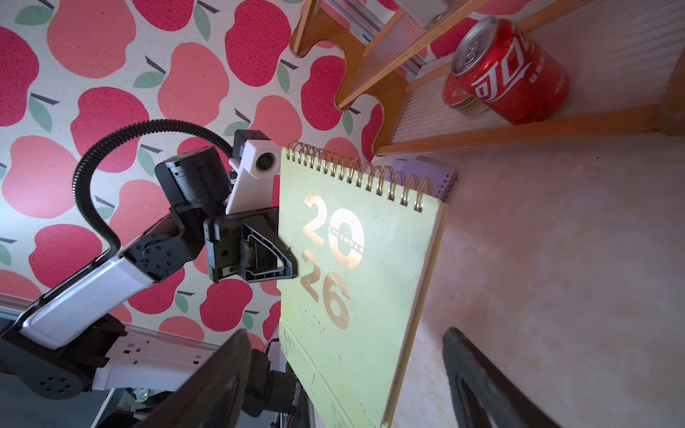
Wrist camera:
As seen in the photo, which lies farther from the camera: the surface at [316, 24] or the surface at [357, 20]? Answer: The surface at [357, 20]
distance from the surface at [251, 298] to the surface at [316, 24] in centimetres? Answer: 72.1 centimetres
Depth check: which is nearer the camera, the surface at [358, 250] or the surface at [132, 356]? Answer: The surface at [358, 250]
